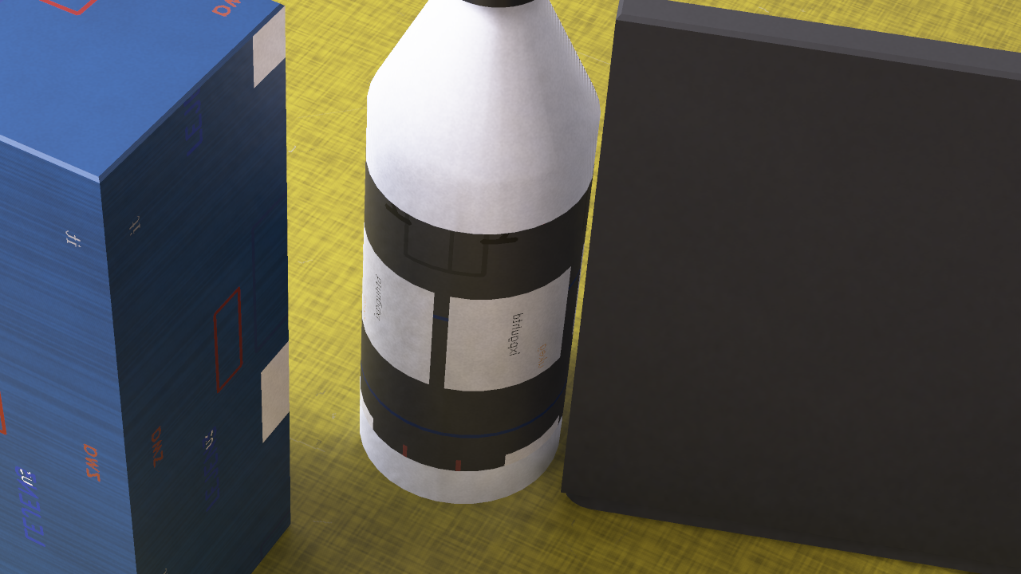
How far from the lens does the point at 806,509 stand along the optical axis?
0.604m

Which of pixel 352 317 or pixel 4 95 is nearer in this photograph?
pixel 4 95

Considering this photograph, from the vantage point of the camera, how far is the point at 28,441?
513mm

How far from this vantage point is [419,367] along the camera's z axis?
23.11 inches

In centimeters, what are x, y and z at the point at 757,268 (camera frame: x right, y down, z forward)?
(6.1, -0.5, 51.6)

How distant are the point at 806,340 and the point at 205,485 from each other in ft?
0.523

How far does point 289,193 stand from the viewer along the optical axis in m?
0.716

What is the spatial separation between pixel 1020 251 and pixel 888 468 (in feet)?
0.342

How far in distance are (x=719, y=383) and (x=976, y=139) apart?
121 millimetres

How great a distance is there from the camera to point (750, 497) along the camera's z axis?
1.981 ft

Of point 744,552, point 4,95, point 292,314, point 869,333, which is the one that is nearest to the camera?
point 4,95

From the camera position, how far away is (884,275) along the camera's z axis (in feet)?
1.674

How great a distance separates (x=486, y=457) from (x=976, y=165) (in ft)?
0.635

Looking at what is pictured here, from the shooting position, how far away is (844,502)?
1.961 ft

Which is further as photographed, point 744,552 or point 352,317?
point 352,317

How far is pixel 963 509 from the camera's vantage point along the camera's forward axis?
0.590 meters

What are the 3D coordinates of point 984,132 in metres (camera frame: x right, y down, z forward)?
(0.105, -0.034, 0.463)

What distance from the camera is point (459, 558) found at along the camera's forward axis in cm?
61.0

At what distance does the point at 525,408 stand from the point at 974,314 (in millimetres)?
142

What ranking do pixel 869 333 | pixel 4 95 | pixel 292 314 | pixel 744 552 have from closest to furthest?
pixel 4 95
pixel 869 333
pixel 744 552
pixel 292 314

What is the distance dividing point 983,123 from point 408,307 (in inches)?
7.02

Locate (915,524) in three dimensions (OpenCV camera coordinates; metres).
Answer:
(0.116, 0.068, 0.601)
